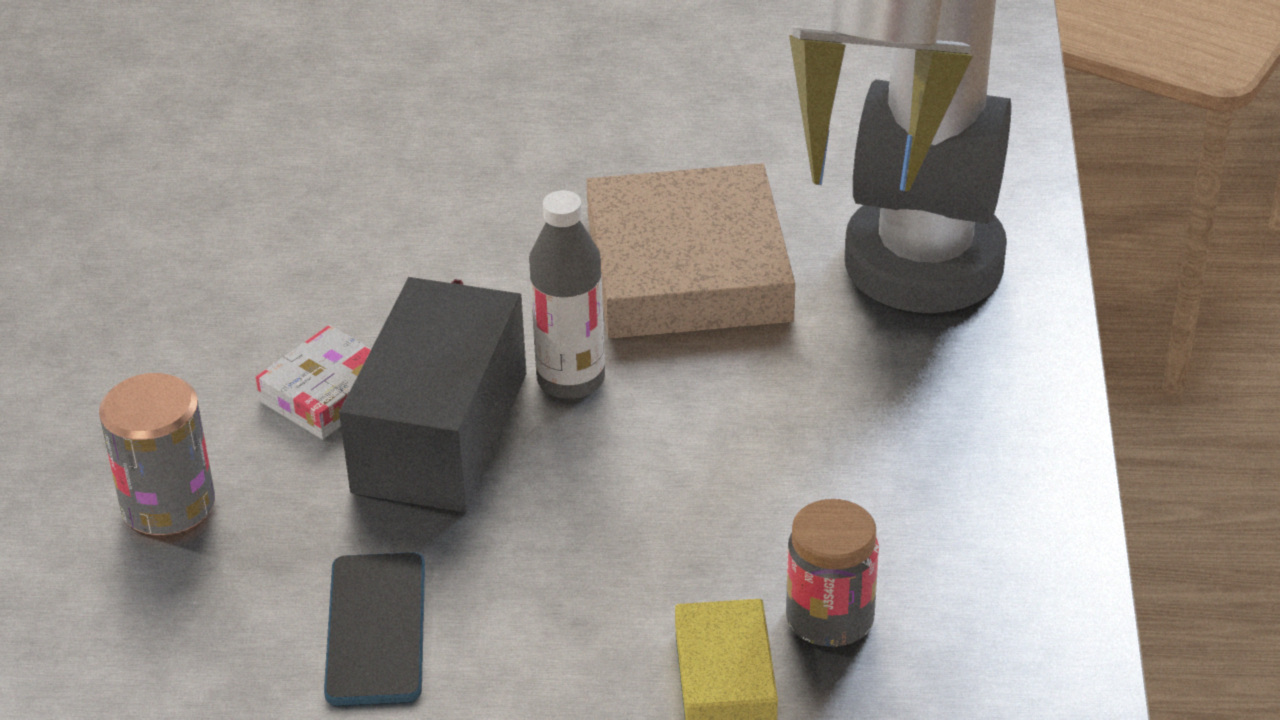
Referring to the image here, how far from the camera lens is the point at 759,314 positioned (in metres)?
2.058

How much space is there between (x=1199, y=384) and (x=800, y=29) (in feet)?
5.161

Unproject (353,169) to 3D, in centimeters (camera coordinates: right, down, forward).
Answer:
(-26.4, -17.6, 224.5)

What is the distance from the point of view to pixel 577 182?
222.3 centimetres

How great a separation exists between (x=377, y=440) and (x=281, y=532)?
10.6 cm

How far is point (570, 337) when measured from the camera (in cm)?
195.8

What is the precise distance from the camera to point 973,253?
6.820 feet

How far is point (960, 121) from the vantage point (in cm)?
198.1

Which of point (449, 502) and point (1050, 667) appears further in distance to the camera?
point (449, 502)

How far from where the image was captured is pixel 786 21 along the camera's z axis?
241.7 centimetres

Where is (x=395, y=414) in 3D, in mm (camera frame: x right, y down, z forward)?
(-187, 42, 1859)

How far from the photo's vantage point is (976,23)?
6.331 ft

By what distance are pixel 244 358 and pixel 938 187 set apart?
1.959 feet

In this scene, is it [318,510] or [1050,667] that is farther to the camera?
[318,510]

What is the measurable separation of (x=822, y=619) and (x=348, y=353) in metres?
0.484

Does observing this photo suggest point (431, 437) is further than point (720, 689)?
Yes

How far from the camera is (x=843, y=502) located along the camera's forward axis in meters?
1.765
